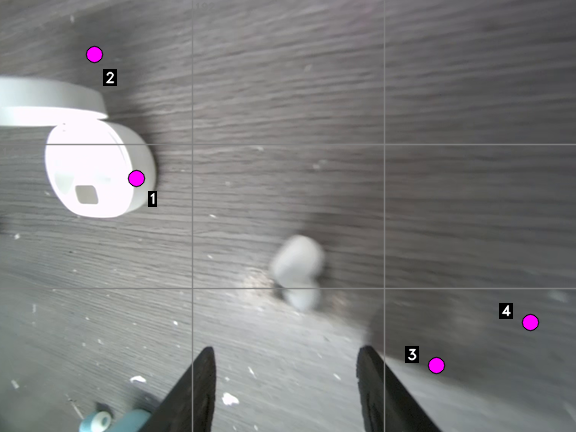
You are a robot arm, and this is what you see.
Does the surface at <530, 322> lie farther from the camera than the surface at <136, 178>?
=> no
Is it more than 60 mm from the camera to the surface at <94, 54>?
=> yes
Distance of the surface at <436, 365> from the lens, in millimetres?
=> Around 94 mm.
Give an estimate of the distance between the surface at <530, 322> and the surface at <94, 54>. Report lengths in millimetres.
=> I'd say 202 mm.
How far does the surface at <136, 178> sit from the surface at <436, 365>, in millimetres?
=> About 139 mm.
